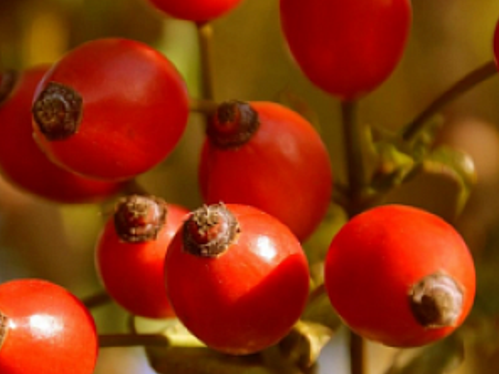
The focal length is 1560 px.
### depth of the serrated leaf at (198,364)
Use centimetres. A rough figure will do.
16cm.

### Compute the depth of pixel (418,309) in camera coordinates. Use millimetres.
137mm.

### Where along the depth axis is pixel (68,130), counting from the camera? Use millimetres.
147mm.

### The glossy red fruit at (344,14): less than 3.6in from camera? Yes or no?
No.

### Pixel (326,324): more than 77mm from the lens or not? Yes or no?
Yes.

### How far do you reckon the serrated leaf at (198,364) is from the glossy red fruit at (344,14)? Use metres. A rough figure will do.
0.04m.

